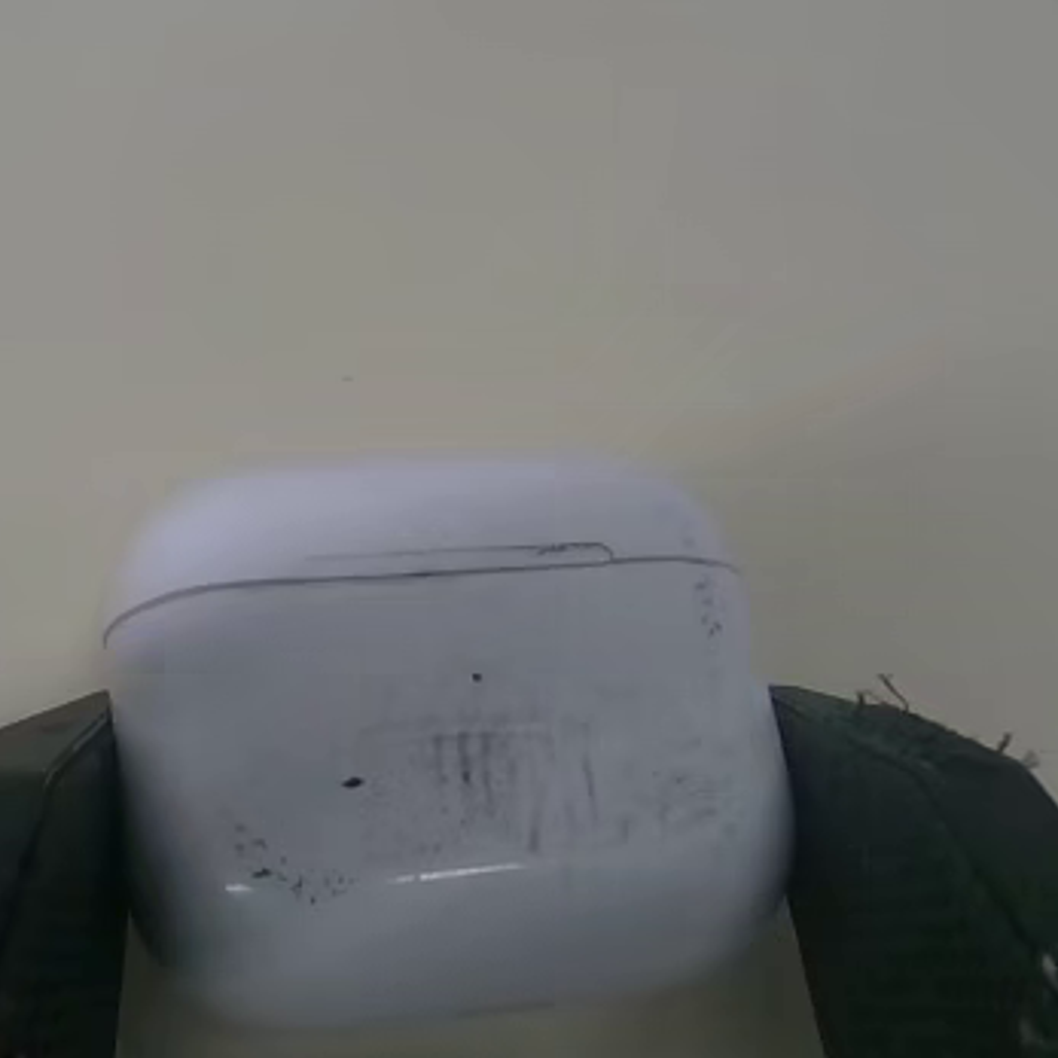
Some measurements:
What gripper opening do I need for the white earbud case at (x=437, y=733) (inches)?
1.9
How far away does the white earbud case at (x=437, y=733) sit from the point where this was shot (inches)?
3.3
